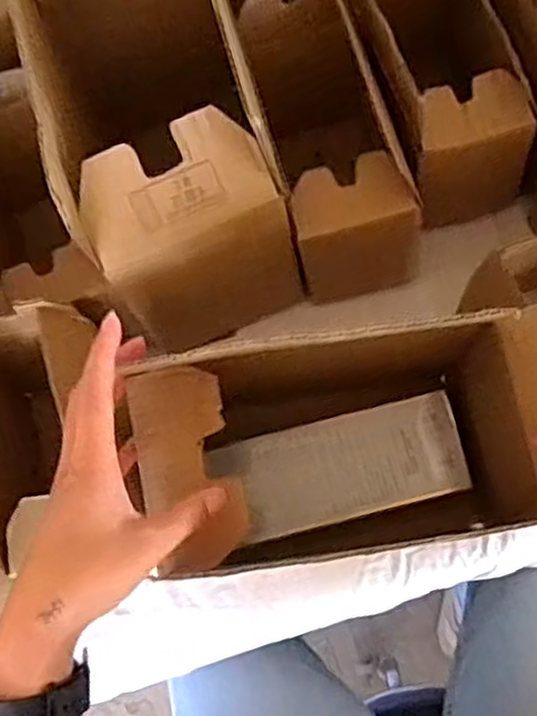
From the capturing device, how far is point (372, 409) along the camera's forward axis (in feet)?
1.785

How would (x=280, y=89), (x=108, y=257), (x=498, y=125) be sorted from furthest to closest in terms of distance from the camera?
1. (x=280, y=89)
2. (x=498, y=125)
3. (x=108, y=257)

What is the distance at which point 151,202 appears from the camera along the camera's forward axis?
1.557ft

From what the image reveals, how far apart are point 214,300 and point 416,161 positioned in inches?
7.73

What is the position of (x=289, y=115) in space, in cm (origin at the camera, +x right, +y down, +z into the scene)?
(2.2, -22.6, 72.1)

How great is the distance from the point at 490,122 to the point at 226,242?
21.4 centimetres

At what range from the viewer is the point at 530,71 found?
1.860 feet

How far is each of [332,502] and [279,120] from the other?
15.37 inches

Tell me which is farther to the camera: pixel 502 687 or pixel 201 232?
pixel 502 687

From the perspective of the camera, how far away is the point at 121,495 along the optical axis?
13.96 inches

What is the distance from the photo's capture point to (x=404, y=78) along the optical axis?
525 millimetres

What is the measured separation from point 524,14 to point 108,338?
0.401m

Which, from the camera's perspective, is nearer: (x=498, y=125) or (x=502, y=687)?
(x=498, y=125)

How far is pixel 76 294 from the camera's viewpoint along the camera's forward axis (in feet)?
1.747

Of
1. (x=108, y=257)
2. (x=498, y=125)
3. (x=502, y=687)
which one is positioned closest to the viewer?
(x=108, y=257)

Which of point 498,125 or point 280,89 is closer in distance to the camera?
point 498,125

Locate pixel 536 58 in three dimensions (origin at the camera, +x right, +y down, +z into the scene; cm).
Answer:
(20.1, -21.9, 55.6)

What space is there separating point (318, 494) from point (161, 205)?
0.230m

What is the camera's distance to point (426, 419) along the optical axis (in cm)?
53.6

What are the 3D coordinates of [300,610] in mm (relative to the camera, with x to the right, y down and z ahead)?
(26, 207, 555)

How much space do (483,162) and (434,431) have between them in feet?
0.684

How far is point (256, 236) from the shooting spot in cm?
51.3

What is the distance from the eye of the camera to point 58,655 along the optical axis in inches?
12.62
